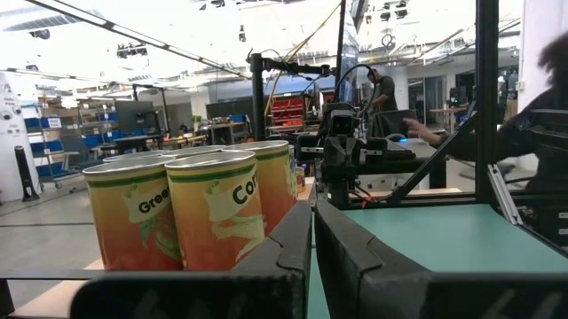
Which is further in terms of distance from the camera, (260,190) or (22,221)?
(22,221)

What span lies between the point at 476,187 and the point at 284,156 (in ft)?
2.161

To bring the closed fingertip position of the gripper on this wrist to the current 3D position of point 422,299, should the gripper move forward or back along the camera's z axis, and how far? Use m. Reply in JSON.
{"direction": "back", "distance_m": 0.073}

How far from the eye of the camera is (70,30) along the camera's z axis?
15.581 feet

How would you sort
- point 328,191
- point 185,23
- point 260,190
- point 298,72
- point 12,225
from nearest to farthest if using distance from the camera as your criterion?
point 260,190, point 328,191, point 298,72, point 12,225, point 185,23

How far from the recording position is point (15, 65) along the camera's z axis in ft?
14.900

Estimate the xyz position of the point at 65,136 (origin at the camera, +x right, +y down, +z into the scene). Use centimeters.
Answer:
(-389.7, -46.1, 500.8)

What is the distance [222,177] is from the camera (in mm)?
189

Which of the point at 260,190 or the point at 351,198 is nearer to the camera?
the point at 260,190

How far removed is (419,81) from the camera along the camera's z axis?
499.1 cm

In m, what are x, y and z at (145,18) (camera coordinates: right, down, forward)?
(-1.834, -1.869, 3.692)

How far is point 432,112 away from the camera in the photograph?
504.6 centimetres

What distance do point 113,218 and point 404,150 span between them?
1.062 metres

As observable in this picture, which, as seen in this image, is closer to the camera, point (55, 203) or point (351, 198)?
point (351, 198)

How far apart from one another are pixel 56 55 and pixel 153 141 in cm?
242.5

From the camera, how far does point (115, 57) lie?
502.5 centimetres

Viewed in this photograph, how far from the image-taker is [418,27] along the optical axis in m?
4.710

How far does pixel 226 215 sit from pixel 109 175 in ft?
0.282

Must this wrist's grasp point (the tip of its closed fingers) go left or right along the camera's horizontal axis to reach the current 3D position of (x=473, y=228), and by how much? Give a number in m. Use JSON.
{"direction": "right", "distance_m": 0.378}

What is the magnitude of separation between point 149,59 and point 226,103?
155.1 centimetres

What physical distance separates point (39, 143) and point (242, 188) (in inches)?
249.66

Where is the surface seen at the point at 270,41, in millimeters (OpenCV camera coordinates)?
(-267, -1974, 4674)

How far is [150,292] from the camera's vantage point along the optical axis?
0.035 meters

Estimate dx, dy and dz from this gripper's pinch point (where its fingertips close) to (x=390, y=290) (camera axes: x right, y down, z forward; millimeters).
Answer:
(6, 2, -64)

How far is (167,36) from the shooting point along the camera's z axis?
4386 mm

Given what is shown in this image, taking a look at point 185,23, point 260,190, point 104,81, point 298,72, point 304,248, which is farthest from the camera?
point 104,81

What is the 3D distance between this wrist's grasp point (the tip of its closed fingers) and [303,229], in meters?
0.031
